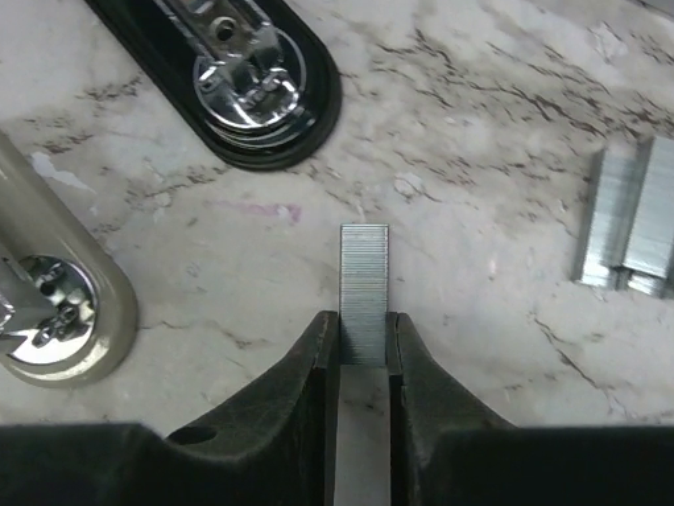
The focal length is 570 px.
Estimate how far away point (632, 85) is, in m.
0.158
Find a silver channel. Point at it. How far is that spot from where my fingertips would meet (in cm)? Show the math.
Where the fingertips would meet: at (366, 325), depth ≈ 14.9 cm
Silver channel: at (362, 309), depth ≈ 15.3 cm
Forward = object depth - fingertip depth = 15.3 - 14.9 = 0.4 cm
Right of the fingertips ≈ -0.1 cm
Down from the fingertips ≈ -0.4 cm
Total distance = √(forward² + right² + down²) = √(0.4² + (-0.1)² + (-0.4)²) = 0.6 cm
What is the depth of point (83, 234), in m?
0.153
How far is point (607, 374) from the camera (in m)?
0.154
